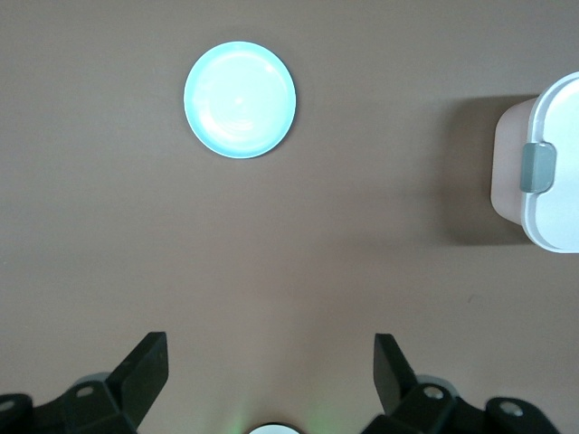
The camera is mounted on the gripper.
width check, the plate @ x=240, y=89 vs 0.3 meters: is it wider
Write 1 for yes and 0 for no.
0
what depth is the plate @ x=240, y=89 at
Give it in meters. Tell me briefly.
Roughly 0.584 meters from the viewpoint.
